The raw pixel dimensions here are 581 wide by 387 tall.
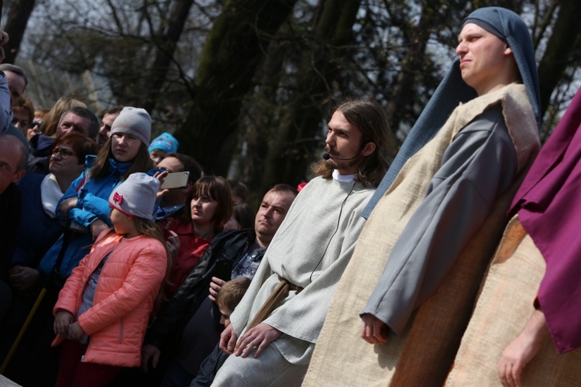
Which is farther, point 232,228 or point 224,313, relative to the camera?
point 232,228

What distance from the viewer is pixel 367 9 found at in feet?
38.7

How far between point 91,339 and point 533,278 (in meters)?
2.99

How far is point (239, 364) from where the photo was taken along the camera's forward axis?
3.68 meters

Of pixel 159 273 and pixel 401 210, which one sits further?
pixel 159 273

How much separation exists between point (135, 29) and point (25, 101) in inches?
504

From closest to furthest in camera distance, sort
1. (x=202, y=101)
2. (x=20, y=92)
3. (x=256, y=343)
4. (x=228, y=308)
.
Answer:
(x=256, y=343) < (x=228, y=308) < (x=20, y=92) < (x=202, y=101)

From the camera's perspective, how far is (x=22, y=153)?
5109mm

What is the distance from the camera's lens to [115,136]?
5.33 metres

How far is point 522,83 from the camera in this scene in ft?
9.81

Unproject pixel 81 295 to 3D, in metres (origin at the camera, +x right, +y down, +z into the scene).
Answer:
(-1.27, 0.62, 4.90)

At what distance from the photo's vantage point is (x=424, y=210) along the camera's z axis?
2779mm

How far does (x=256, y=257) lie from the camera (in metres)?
5.05

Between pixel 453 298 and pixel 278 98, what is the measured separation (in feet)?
38.7

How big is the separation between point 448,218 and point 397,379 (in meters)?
0.58

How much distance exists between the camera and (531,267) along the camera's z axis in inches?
101

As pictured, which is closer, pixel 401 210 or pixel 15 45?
pixel 401 210

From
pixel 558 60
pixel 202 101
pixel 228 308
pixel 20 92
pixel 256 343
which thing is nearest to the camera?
pixel 256 343

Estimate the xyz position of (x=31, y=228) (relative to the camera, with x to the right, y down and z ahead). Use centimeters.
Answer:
(-170, 23, 530)

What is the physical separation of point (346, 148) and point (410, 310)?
142 centimetres

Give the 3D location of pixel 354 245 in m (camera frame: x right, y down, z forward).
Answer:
(0.29, 0.24, 3.71)

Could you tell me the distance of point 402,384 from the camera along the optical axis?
2.77 metres

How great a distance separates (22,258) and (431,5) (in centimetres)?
756
